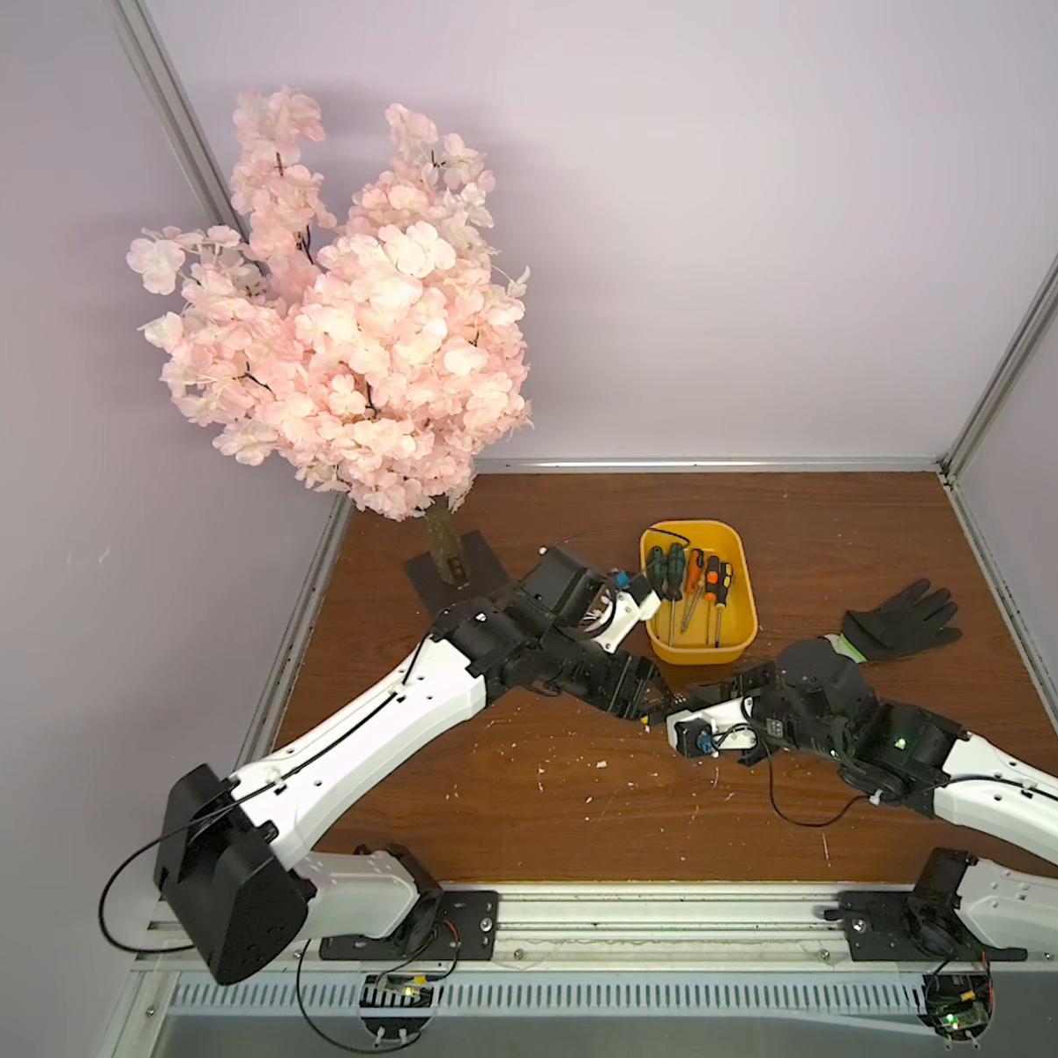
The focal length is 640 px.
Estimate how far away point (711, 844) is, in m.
0.808
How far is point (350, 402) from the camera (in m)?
0.620
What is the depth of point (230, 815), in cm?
45.4
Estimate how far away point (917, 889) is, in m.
0.681
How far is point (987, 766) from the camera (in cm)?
51.8
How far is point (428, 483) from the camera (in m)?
0.808
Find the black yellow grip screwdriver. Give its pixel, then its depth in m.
(726, 570), 1.041 m
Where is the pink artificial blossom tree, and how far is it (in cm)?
(370, 351), 59.1 cm
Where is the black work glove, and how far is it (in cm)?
(916, 618), 100.2 cm
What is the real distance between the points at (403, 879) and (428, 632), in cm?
29.3
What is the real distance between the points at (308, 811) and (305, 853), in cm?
4.3
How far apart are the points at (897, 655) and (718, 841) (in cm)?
39.7
